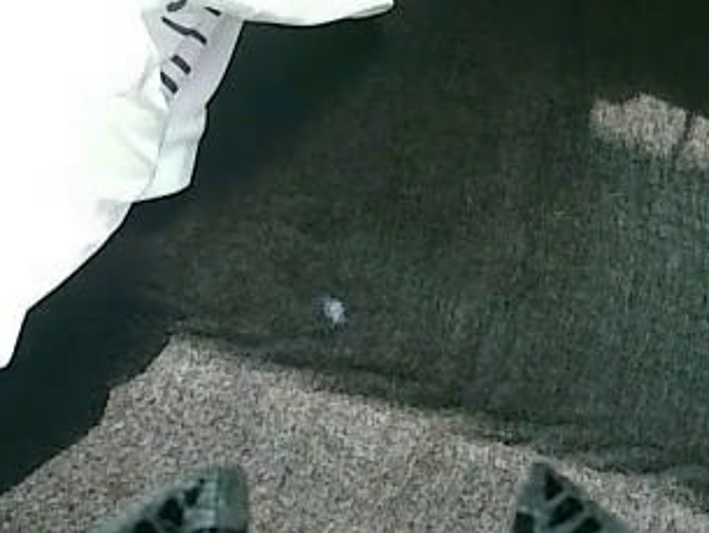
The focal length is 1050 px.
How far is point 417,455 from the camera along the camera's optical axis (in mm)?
275

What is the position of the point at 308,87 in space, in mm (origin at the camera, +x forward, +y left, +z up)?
(308, 14, 52)

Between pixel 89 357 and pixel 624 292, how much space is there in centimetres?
15.7

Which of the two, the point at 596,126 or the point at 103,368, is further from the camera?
the point at 596,126

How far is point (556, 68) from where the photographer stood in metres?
0.34

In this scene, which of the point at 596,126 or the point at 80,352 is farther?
the point at 596,126

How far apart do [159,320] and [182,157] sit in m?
0.04

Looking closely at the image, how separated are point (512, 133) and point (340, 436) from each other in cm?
11.2

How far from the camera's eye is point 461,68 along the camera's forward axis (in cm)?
32.9

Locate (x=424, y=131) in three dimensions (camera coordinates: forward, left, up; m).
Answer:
(0.315, -0.020, 0.040)

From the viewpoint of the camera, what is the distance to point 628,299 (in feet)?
1.04

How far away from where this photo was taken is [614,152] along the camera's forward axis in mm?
336

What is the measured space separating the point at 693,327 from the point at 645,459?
0.05m

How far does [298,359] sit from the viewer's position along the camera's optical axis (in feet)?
0.90

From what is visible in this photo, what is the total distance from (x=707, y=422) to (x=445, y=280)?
86mm

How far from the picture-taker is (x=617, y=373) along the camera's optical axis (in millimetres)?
305

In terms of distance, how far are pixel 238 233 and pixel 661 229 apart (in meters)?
0.13

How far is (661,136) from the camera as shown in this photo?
0.34 meters

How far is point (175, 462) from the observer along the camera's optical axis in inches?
9.99

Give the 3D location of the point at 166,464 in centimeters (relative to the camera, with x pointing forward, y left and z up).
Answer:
(25.3, 4.6, -4.8)
